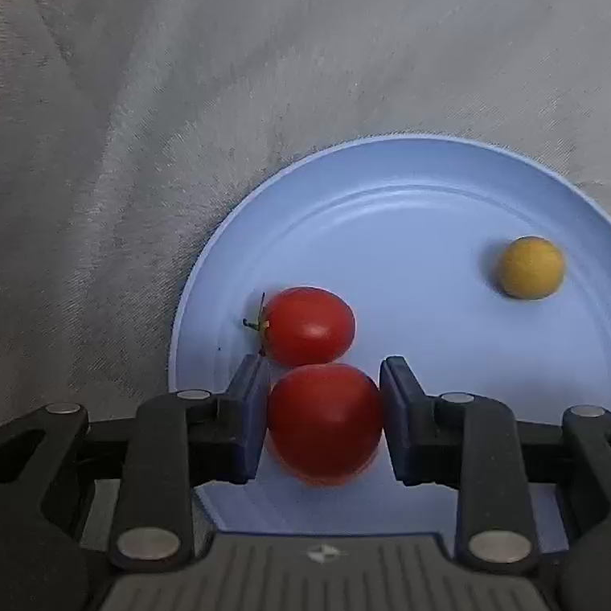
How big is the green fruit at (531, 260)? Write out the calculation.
Actual size ~ 2.6 cm
Opposite edges: (531, 236), (531, 299)
Size in the image = 299 - 236 = 63 px
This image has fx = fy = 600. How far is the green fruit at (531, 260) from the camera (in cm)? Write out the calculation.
Distance from the camera = focal length * actual size / size in the image = 600 * 2.6 / 63 = 24.8 cm
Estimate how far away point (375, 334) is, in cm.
23.0
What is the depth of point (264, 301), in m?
0.226
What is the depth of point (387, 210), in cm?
25.3
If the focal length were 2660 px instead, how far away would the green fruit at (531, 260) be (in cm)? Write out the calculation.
Distance from the camera = focal length * actual size / size in the image = 2660 * 2.6 / 63 = 109.8 cm
